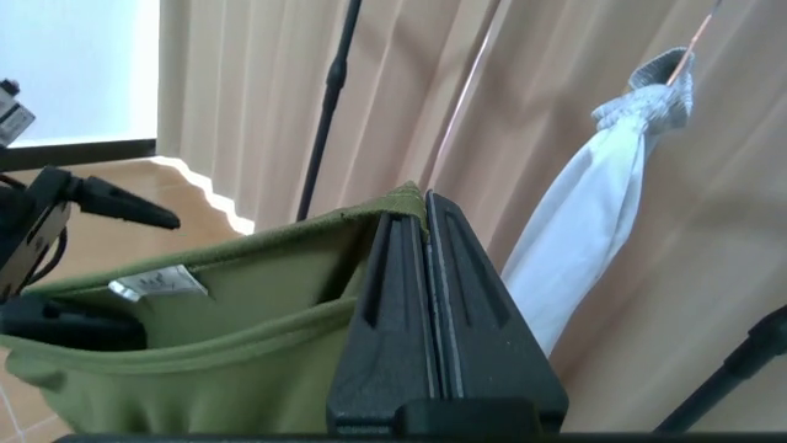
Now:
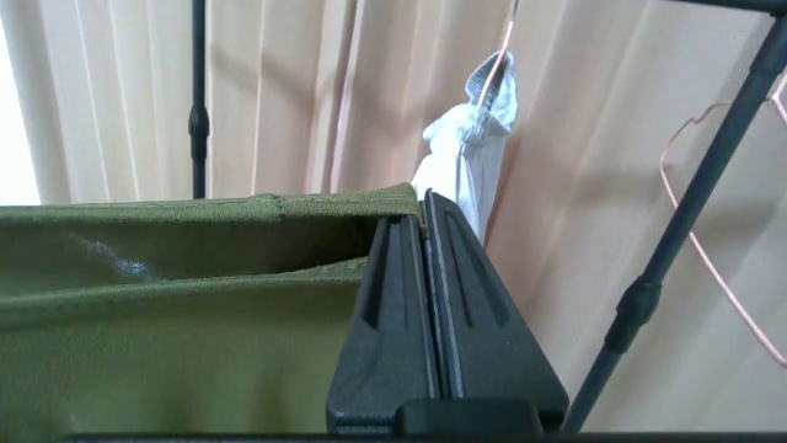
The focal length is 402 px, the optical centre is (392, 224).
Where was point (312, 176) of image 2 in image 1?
[418, 148]
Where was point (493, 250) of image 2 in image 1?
hidden
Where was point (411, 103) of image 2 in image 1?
[538, 93]
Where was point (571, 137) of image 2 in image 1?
[709, 153]
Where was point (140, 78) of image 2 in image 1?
[272, 27]
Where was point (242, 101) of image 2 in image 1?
[366, 63]
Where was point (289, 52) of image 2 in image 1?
[424, 22]
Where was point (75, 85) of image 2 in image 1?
[209, 26]
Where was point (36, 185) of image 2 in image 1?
[154, 112]
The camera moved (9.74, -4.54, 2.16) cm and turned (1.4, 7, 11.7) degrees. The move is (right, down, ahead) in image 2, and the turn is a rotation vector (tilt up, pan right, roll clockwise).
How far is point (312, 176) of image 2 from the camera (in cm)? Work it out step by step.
Same point in image 1: (418, 148)
Lens distortion: small
With the camera's turn undone = (418, 148) rotated by (-1.4, -7, -11.7) degrees = (354, 159)
Disparity in x = 354 - 312 = 42 px
Pixels from centre = 354 - 392 = -38 px
Depth = (focal length × move right - pixels from centre × move ahead) / disparity = (402 × 9.74 - (-38) × 2.16) / 42 = (3915.48 - (-82.08)) / 42 = 3997.56 / 42 = 95.2 cm
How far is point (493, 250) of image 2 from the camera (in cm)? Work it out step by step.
Same point in image 1: hidden, so can't triangulate
Depth ≈ 83.6 cm
